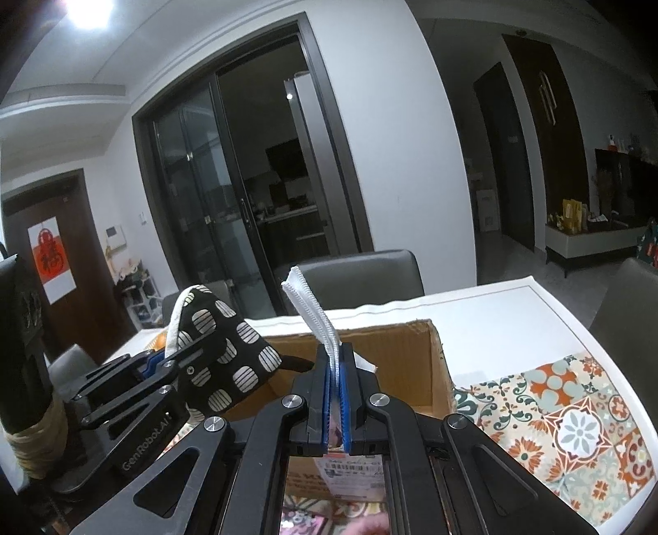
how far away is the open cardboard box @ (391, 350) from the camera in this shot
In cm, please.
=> 27 centimeters
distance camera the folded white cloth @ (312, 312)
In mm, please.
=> 117 millimeters
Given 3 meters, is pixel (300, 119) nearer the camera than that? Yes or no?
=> Yes
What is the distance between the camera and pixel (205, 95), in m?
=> 1.25 meters
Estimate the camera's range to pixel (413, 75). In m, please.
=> 0.94 meters
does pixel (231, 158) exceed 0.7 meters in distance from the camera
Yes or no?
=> Yes
